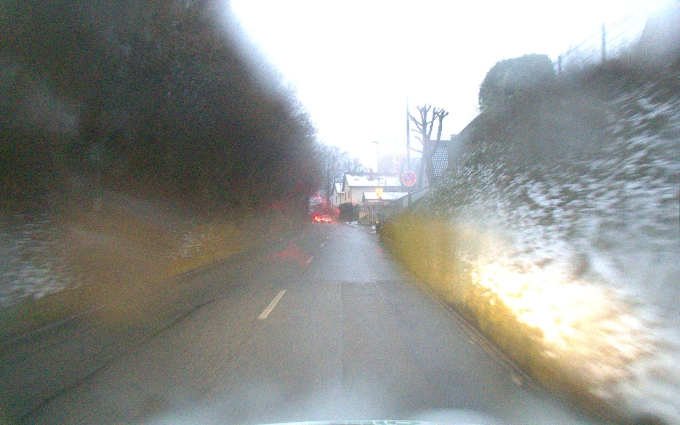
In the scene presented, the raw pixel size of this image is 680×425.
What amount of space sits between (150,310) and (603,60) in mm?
8796

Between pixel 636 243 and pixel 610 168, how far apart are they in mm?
2054

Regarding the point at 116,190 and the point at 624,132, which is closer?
the point at 624,132

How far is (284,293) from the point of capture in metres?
10.9

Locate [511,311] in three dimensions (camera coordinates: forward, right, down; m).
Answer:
(6.60, 1.92, 1.12)

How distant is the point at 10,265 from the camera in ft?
27.4

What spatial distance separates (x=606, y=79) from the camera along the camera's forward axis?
953 centimetres

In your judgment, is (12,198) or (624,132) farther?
(12,198)

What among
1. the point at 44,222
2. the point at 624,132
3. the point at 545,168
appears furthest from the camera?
the point at 44,222

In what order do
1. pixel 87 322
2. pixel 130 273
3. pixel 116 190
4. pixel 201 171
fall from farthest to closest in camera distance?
pixel 201 171 > pixel 116 190 > pixel 130 273 > pixel 87 322

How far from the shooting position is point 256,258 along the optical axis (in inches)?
820

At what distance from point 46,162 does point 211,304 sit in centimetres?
513

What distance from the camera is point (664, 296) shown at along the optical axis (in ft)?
15.6

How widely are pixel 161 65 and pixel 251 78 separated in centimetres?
334

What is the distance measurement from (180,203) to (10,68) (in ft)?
34.0

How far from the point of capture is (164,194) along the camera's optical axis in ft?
61.3

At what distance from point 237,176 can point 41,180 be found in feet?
59.5

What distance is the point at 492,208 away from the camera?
1048cm

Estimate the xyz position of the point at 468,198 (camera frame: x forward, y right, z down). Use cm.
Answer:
(1299, 279, -23)

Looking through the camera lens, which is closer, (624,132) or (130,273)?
(624,132)

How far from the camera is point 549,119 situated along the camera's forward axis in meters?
11.2

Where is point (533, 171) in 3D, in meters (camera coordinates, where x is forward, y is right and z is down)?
(10.02, 3.30, -0.62)

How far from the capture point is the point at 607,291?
5.31 meters
